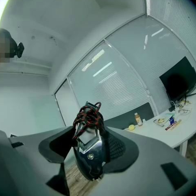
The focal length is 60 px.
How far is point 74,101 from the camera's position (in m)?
1.438

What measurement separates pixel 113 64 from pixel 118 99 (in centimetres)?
54.7

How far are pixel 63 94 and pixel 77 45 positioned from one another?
4.483 feet

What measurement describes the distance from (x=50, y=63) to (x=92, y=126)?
2879 millimetres

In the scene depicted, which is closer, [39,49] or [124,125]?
[124,125]

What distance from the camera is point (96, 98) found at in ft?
3.531

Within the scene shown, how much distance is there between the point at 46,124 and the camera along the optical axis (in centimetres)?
120.6

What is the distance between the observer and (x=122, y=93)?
2.884 ft

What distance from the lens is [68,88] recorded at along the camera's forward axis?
150.4 centimetres

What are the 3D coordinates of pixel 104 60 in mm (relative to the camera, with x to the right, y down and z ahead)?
(122, -633, 962)

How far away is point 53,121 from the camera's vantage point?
140.5cm

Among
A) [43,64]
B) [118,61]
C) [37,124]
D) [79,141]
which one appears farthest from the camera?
[43,64]

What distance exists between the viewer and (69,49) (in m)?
1.327

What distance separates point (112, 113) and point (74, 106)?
95.8 cm

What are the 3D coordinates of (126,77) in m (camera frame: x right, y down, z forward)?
(0.410, -0.284, 0.838)

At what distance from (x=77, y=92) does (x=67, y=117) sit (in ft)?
2.986

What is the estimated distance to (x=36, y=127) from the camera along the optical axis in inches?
38.90

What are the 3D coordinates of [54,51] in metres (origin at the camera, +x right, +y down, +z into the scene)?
(-1.442, -1.610, 1.473)

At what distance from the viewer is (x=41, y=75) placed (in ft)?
5.711

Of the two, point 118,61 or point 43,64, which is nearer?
point 118,61

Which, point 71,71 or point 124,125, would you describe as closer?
point 124,125

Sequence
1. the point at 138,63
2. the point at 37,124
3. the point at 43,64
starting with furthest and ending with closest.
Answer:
the point at 43,64 → the point at 37,124 → the point at 138,63

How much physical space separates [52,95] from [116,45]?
218.0cm
